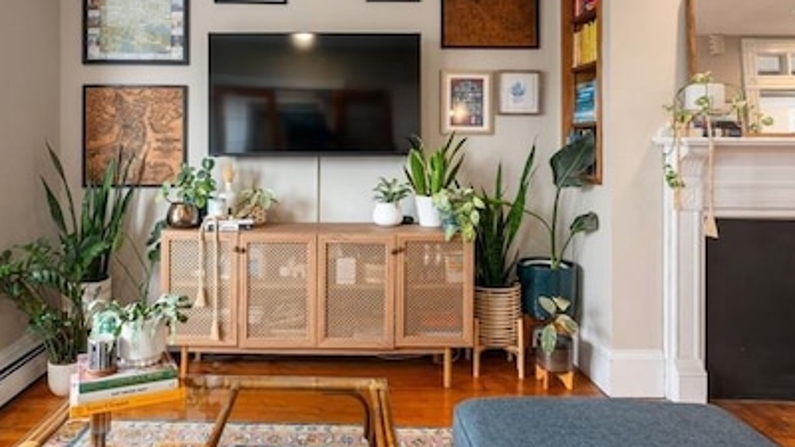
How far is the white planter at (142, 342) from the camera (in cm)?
171.3
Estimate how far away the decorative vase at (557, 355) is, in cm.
279.7
